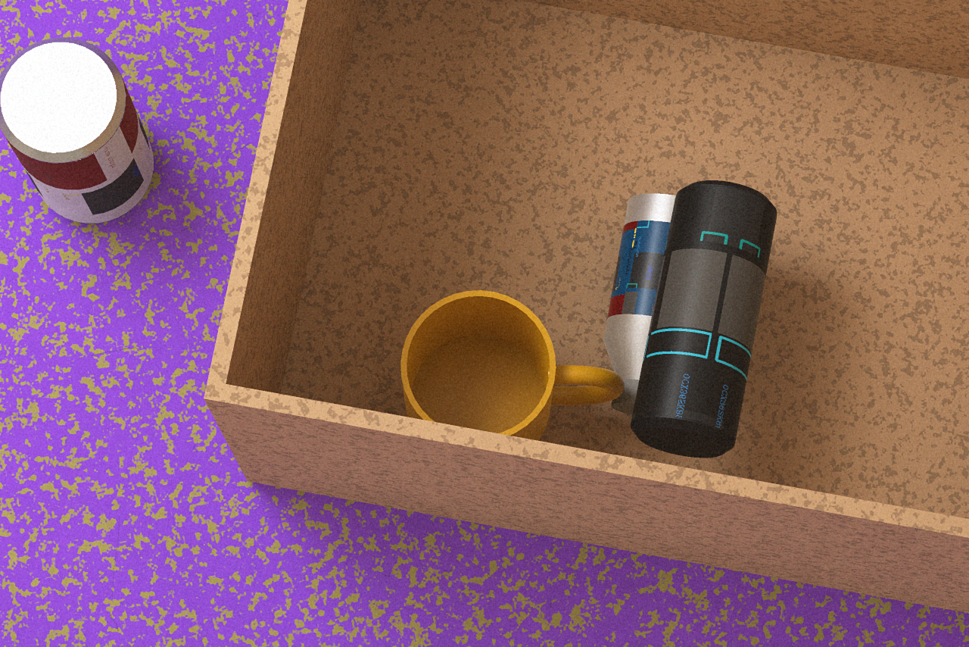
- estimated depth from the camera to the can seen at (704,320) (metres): 1.25
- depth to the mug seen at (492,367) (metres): 1.35
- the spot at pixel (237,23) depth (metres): 1.40
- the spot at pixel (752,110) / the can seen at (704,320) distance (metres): 0.18
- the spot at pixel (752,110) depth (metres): 1.39
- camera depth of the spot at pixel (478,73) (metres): 1.39
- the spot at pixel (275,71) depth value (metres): 1.16
